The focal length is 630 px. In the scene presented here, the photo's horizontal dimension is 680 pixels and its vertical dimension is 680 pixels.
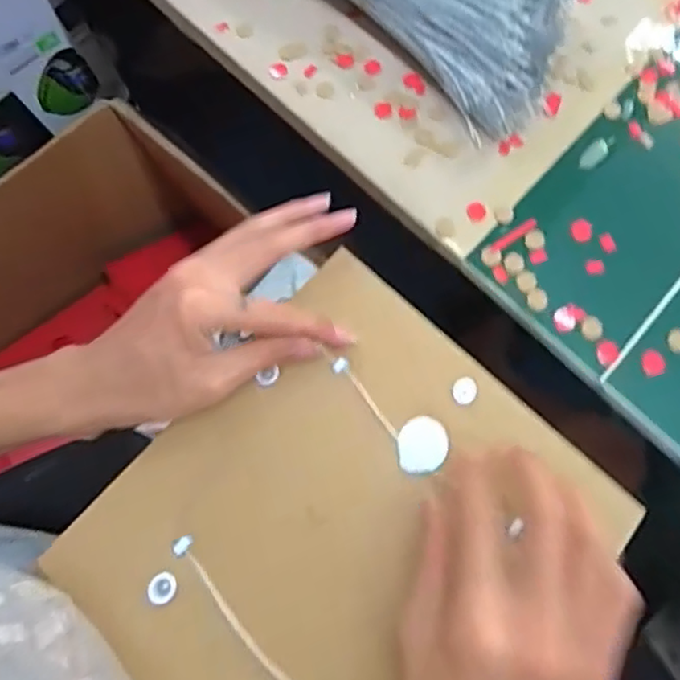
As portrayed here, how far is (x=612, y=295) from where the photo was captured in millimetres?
420

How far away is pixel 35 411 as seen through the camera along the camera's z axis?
0.35 metres

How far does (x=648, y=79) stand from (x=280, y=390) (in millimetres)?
370

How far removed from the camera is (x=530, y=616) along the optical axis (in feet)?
0.90

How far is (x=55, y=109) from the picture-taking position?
92.4 centimetres

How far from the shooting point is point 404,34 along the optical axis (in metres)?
0.43

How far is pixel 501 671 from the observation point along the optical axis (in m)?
0.27

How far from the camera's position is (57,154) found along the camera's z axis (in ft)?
2.62

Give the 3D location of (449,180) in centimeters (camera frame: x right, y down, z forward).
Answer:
(8.3, -12.3, 44.8)

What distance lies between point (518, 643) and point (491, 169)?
300 millimetres

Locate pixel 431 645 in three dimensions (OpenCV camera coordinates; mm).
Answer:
(40, 119, 299)

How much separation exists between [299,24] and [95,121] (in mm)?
426

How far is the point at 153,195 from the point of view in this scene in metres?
0.84

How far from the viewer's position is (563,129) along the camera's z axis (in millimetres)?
443

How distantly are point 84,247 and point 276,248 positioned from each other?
0.59m

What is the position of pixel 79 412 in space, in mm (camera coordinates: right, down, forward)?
(-129, 29, 345)
